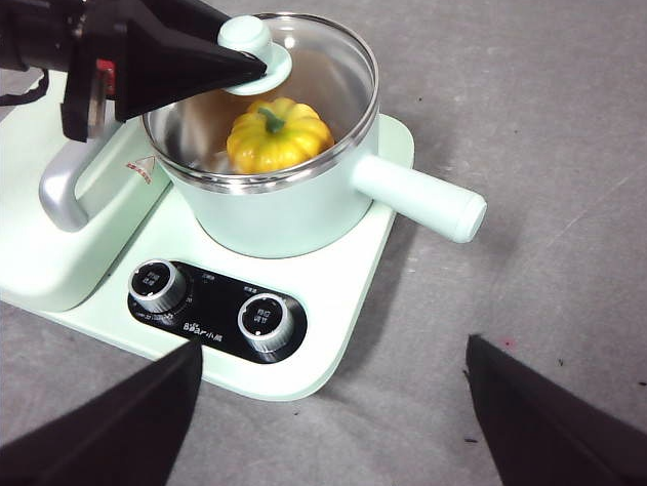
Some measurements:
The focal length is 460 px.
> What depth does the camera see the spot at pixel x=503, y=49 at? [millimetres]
517 millimeters
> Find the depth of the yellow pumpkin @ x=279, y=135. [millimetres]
338 millimeters
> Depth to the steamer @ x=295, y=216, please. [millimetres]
300 millimeters
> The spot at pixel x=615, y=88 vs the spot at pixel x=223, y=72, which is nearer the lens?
the spot at pixel x=223, y=72
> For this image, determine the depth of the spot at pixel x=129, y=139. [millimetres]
370 millimeters
